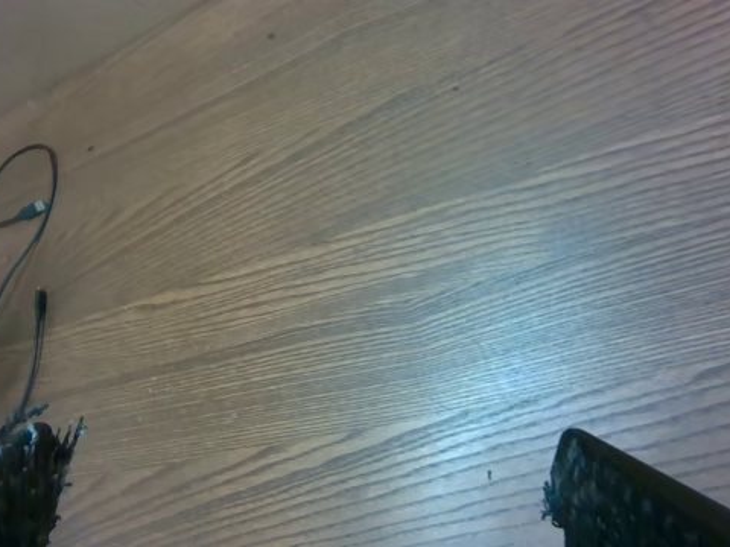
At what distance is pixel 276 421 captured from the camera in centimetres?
40.2

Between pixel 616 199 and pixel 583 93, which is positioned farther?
pixel 583 93

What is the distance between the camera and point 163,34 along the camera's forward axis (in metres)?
0.61

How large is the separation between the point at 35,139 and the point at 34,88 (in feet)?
0.28

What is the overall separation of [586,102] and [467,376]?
0.23 m

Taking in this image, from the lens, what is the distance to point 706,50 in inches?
15.00

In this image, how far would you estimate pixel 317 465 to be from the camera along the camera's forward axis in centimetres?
38.1

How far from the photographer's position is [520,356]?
0.36 meters

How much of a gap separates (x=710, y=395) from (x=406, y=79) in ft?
1.10

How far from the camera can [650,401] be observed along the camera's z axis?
0.33 meters

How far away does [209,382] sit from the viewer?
434 millimetres

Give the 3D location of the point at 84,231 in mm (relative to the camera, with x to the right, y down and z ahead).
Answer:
(-330, -49, 548)

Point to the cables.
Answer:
(9, 278)

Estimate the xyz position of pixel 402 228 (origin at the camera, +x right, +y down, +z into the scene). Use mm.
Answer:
(30, -37, 416)

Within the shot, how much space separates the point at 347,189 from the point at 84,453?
360 millimetres

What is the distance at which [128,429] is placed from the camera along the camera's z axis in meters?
0.45

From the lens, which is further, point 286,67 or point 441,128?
point 286,67

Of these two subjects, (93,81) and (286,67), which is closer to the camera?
(286,67)
